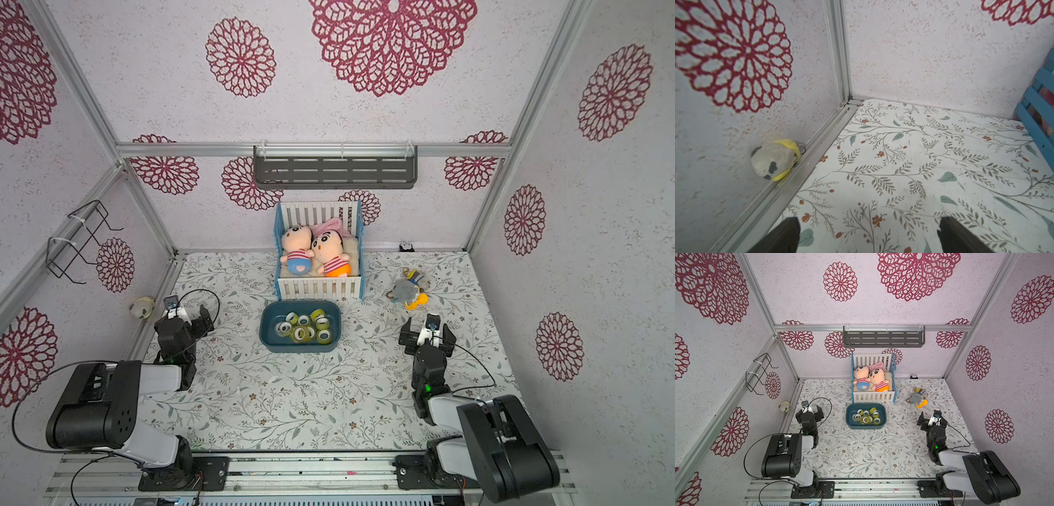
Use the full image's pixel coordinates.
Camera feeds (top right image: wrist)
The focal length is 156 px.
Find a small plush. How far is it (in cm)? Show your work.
Pixel: (774, 159)
Opposite edges: (770, 142), (784, 176)
Span in pixels = √((784 − 770)² + (176 − 142)²) = 37 px
Physical span ≈ 6.1 cm
Depth = focal length × physical span ÷ span in pixels = 156 × 6.1 ÷ 37 = 25.7 cm
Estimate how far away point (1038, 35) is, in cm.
29.2
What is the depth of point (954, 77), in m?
0.378
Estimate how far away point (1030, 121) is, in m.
0.324
